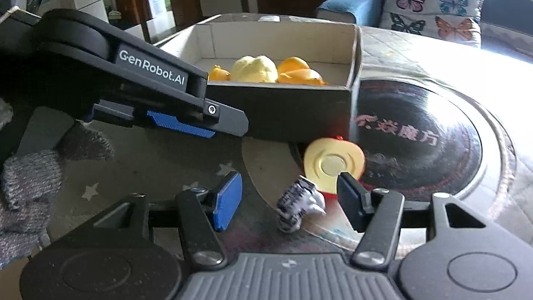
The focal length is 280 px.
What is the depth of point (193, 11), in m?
2.815
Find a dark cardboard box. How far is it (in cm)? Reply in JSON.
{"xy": [281, 112], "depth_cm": 27.2}
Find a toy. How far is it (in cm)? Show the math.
Location: (302, 199)
Opposite edges: (278, 215), (318, 191)
Size in the image = √((318 − 278)² + (215 − 191)²) = 47 px
Real size ≈ 3.5 cm
Distance from the camera = focal length × real size / size in the image = 280 × 3.5 / 47 = 20.9 cm
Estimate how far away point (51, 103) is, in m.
0.095
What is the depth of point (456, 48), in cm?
49.0
